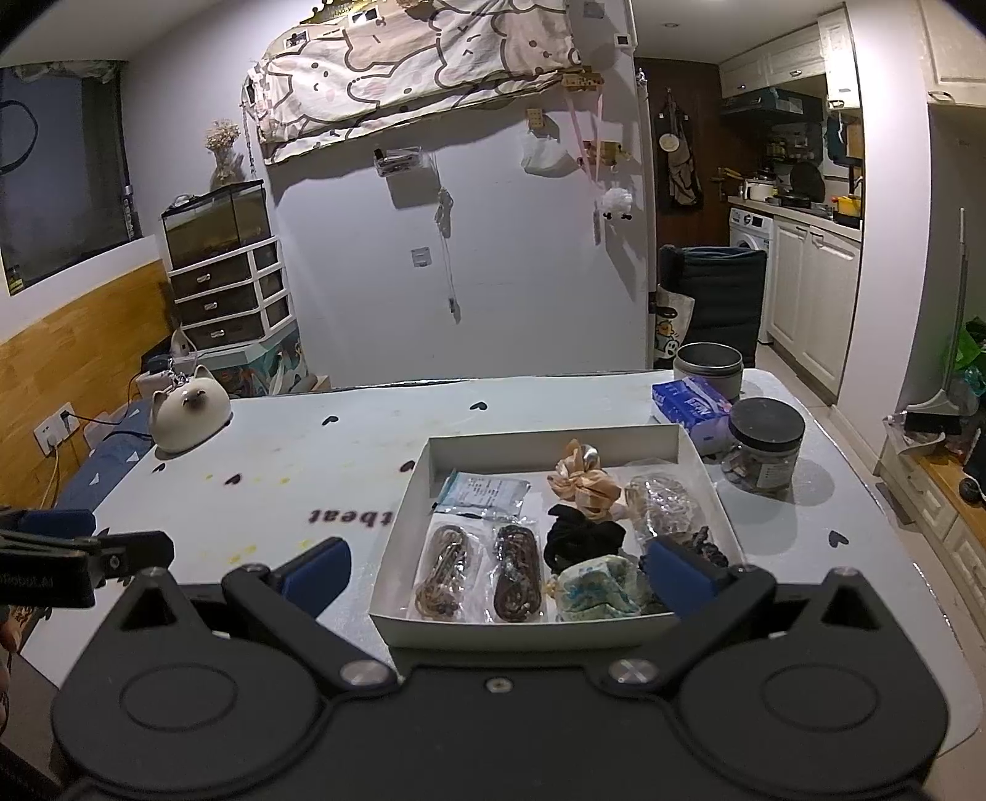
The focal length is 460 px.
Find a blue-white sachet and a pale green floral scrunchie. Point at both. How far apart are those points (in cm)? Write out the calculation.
Blue-white sachet: at (484, 493), depth ≈ 53.5 cm
Pale green floral scrunchie: at (601, 591), depth ≈ 35.0 cm
Offset in the image plane ≈ 11.5 cm
Depth offset = 53.5 - 35.0 = 18.5 cm
Total distance = √(offset in the image plane² + depth offset²) = √(11.5² + 18.5²) = 21.8 cm
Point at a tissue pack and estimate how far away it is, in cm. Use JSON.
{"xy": [692, 401], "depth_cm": 56.5}
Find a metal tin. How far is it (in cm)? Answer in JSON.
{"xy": [708, 366], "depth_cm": 69.1}
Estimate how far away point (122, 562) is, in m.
0.244
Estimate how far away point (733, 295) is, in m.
1.319
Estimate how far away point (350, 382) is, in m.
1.533
